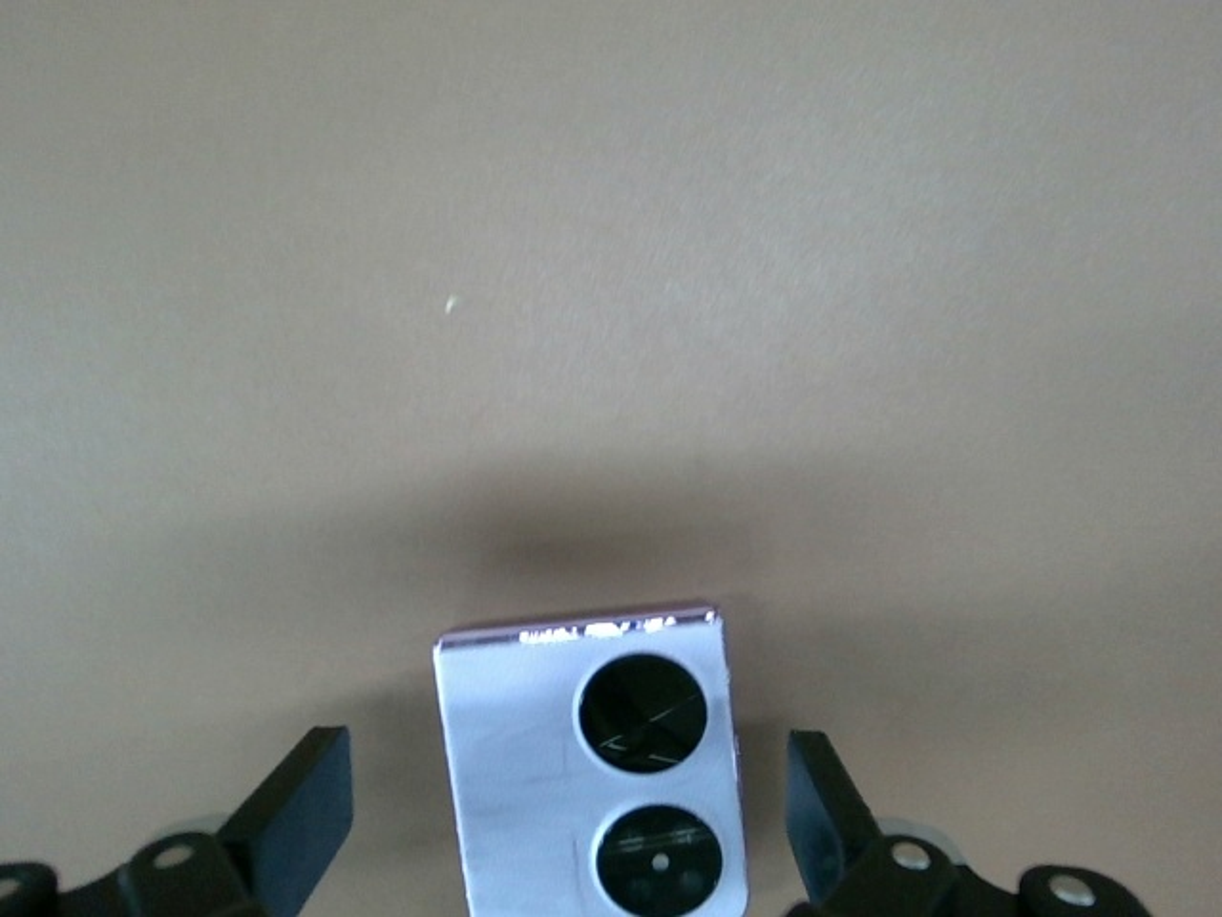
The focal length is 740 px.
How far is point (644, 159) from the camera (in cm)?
18.9
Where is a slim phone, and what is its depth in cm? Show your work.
Location: (592, 753)
Opposite edges: (454, 788), (736, 756)
Apparent size = √((736 - 454)² + (788 - 756)²) = 284 px
True size ≈ 7.2 cm
Depth = focal length · true size / apparent size = 740 · 7.2 / 284 = 18.8 cm
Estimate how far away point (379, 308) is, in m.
0.193
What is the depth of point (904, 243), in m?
0.190
